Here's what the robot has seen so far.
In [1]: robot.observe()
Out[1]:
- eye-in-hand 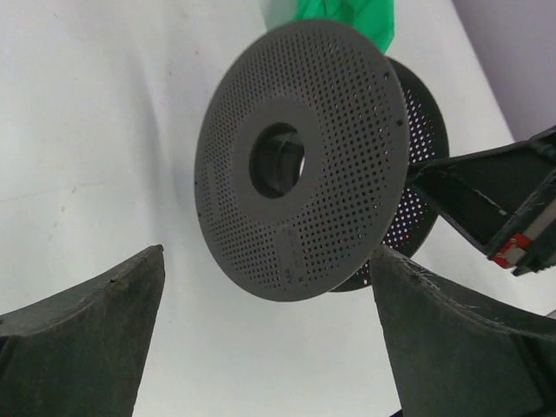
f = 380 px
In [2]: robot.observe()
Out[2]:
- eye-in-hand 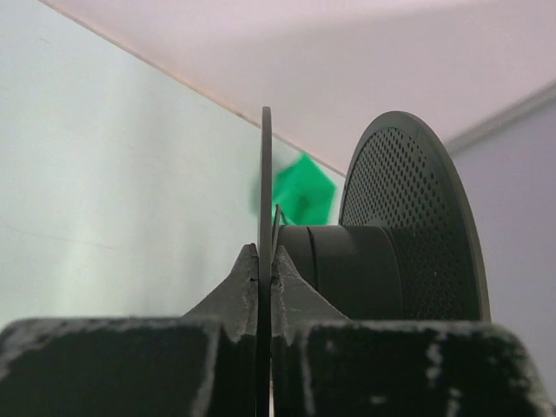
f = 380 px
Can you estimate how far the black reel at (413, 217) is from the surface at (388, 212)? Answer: 2.2 centimetres
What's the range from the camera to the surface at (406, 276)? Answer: Roughly 15.4 centimetres from the viewpoint.
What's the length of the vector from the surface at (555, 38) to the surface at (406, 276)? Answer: Somewhere around 89.3 centimetres.
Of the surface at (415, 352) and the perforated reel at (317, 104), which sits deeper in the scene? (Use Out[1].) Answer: The perforated reel at (317, 104).
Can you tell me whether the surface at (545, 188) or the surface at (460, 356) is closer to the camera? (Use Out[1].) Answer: The surface at (460, 356), I think.
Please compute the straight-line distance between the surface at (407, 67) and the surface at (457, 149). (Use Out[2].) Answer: I get 34.2 centimetres.
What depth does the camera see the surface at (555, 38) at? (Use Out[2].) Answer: Somewhere near 77.4 centimetres.
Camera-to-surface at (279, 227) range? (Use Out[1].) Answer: Estimated at 25.8 centimetres.
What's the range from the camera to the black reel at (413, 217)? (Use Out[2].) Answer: Estimated at 14.9 centimetres.
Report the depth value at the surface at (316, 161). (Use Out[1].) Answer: I'd estimate 24.1 centimetres.
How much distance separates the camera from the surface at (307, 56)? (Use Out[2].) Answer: The depth is 75.1 centimetres.
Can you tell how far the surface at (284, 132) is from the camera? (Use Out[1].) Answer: It's roughly 27.2 centimetres from the lens.
